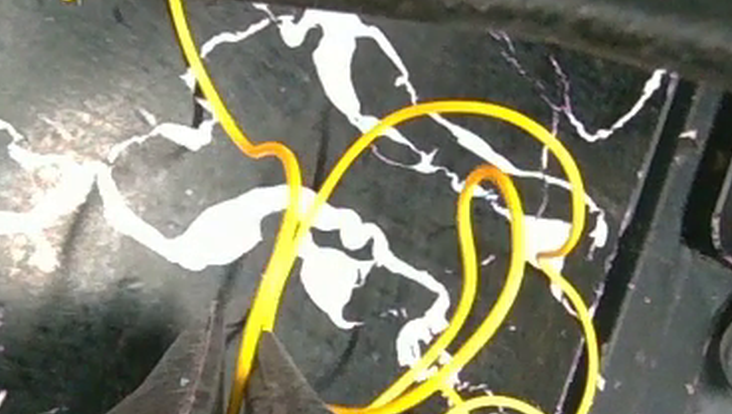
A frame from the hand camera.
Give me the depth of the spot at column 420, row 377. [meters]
About 0.20 meters.
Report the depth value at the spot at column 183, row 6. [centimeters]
Estimated at 16 centimeters.
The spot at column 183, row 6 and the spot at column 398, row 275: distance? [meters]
Looks like 0.07 meters.
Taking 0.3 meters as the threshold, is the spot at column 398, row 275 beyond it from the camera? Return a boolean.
False
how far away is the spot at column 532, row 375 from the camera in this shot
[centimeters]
About 22 centimeters from the camera.
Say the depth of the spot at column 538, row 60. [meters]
About 0.22 meters.
